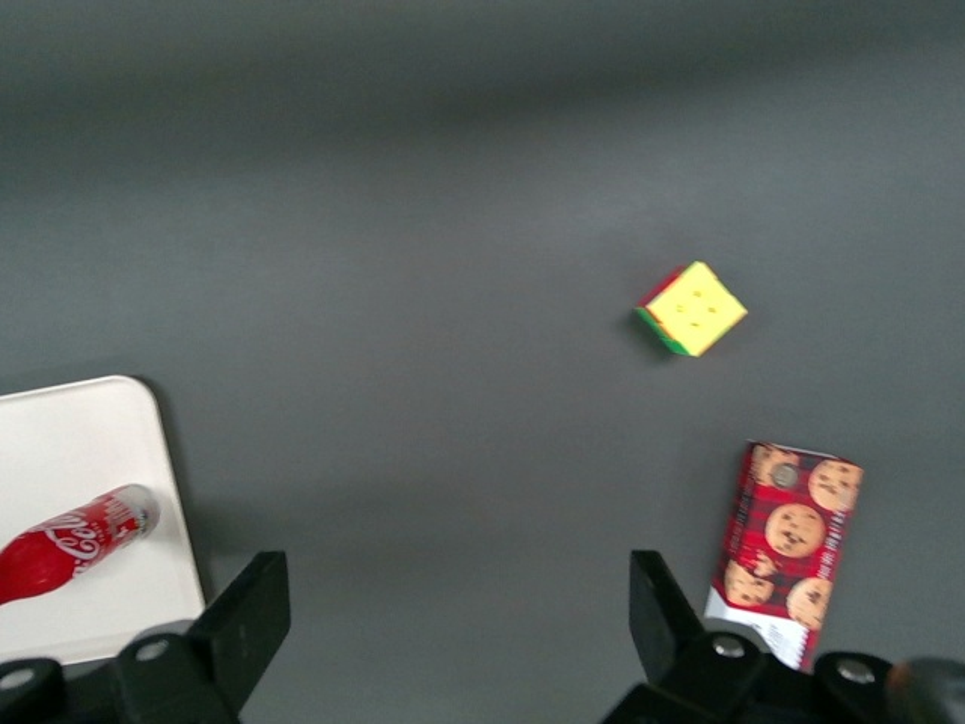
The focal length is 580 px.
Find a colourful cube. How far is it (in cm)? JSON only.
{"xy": [691, 308], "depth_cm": 46.7}
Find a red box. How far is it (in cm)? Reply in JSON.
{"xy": [795, 501], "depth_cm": 50.0}
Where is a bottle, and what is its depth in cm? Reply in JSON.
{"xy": [68, 543], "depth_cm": 44.0}
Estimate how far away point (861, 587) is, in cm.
54.7
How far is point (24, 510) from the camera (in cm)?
55.0
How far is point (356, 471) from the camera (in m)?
0.544
